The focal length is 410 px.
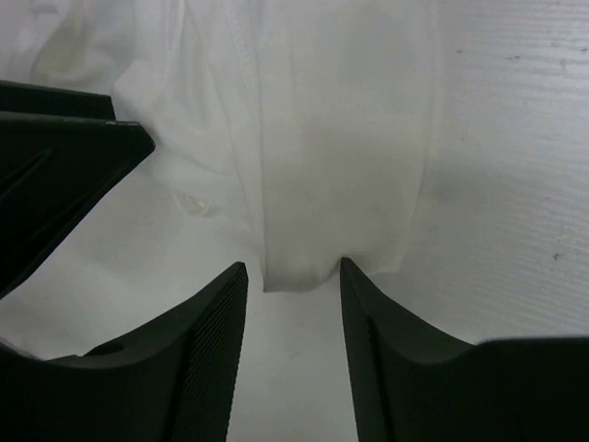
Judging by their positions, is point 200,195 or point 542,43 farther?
point 200,195

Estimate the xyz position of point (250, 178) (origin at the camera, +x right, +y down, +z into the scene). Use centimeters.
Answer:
(-1.8, -1.7, 16.9)

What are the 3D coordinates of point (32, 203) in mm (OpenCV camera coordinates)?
(-90, -6, 141)

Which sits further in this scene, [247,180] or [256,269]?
[256,269]

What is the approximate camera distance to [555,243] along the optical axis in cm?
13.9

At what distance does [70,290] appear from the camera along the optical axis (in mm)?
274

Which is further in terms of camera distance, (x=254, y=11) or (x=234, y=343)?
(x=254, y=11)

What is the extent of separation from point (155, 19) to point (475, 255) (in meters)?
0.154

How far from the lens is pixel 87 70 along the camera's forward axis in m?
0.218

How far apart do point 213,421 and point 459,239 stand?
0.355ft

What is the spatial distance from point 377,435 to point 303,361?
0.133 meters

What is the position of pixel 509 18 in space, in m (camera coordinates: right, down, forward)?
(0.072, -0.068, 0.133)

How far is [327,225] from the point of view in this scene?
0.545ft

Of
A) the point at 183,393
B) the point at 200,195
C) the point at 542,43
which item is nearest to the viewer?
the point at 183,393

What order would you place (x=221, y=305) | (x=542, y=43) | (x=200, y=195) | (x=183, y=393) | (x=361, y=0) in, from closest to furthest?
(x=183, y=393) → (x=221, y=305) → (x=542, y=43) → (x=361, y=0) → (x=200, y=195)

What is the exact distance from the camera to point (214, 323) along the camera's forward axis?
95 mm

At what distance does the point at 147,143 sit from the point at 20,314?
0.228 m

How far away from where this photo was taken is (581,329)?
0.140m

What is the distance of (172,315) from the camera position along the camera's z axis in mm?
98

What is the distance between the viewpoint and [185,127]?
168 millimetres

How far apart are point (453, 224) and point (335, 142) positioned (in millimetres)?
55

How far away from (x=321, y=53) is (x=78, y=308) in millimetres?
228

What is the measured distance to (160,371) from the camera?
63 mm
